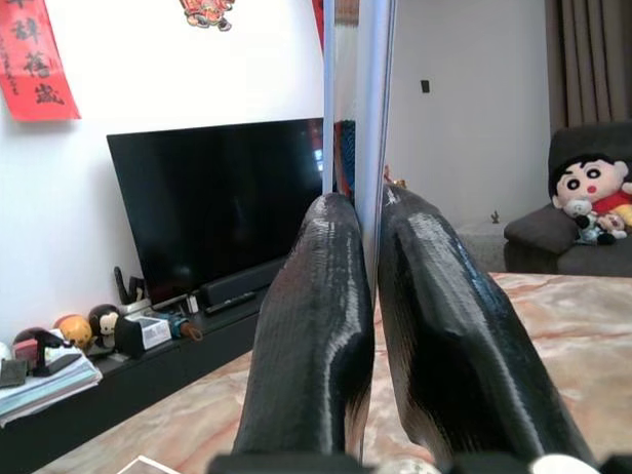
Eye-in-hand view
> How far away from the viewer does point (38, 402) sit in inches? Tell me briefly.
Depth: 38.1 in.
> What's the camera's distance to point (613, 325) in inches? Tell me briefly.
Looks like 19.6 in.
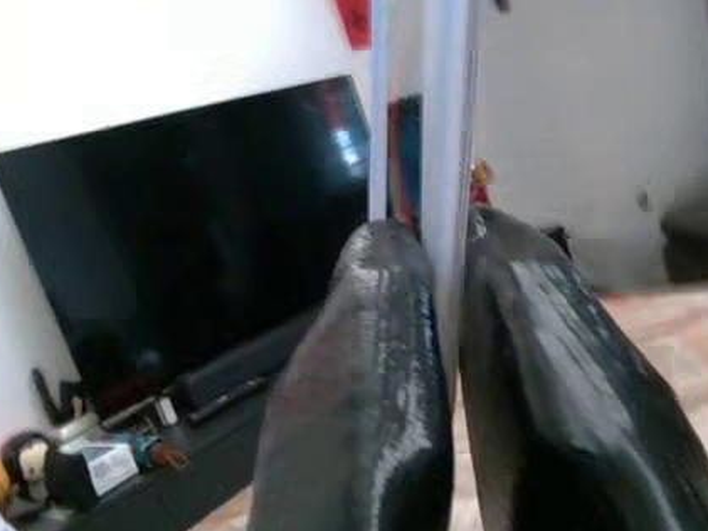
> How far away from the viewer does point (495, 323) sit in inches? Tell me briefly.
Depth: 2.8 in.
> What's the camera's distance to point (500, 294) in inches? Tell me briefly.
Looks like 2.9 in.
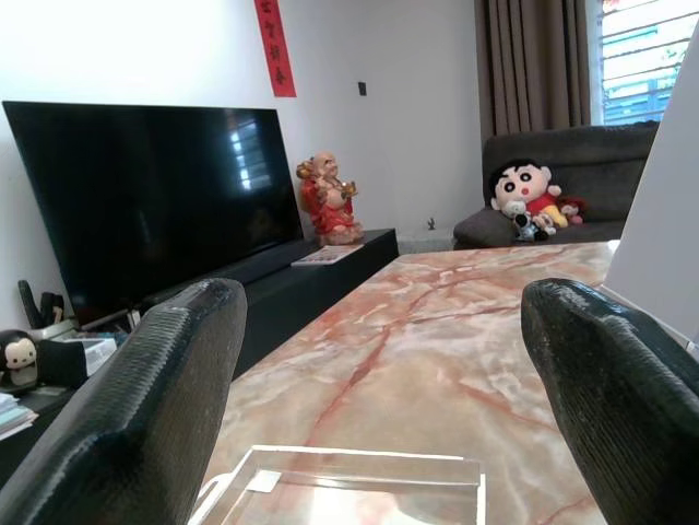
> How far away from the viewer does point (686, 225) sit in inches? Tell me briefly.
Depth: 8.2 in.
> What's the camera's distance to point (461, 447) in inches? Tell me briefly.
Looks like 13.2 in.
